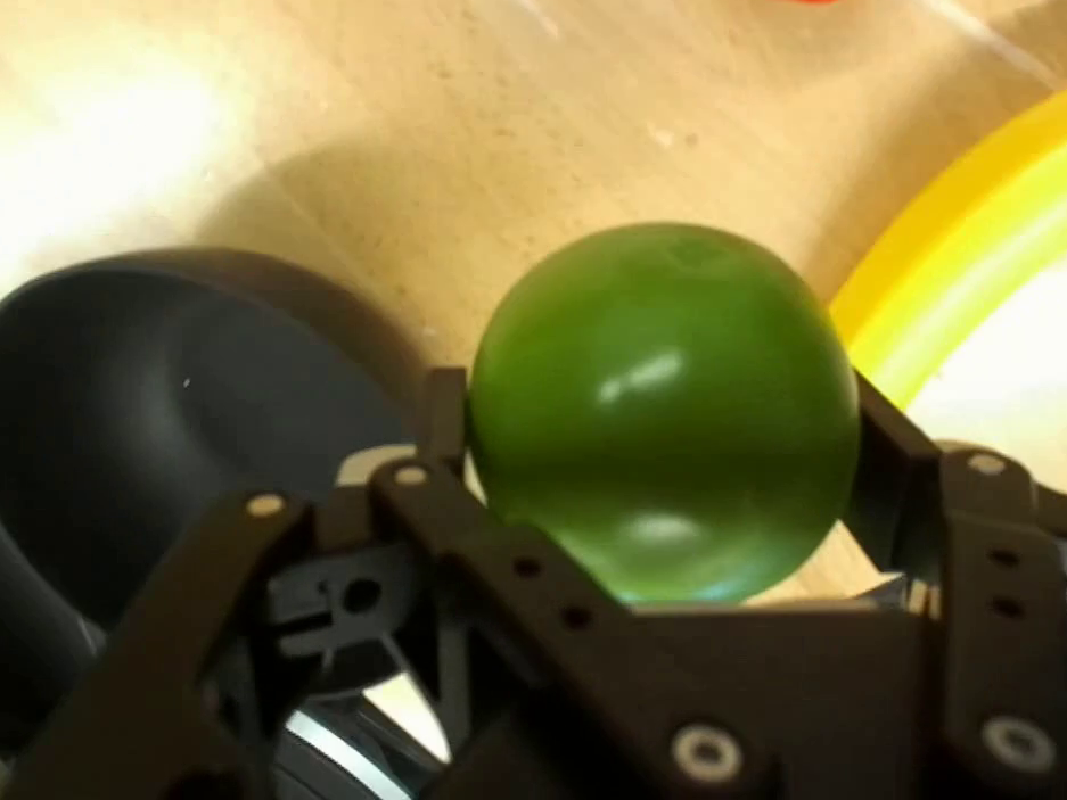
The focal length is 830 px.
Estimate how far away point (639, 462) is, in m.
0.133
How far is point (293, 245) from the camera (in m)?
0.287
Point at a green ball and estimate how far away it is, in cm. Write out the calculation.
Pixel: (664, 397)
Edges: (469, 413), (858, 413)
Apparent size = 858 − 469 = 389 px
Actual size ≈ 6.6 cm
Distance from the camera = focal length × actual size ÷ apparent size = 830 × 6.6 ÷ 389 = 14.1 cm
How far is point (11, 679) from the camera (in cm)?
123.2
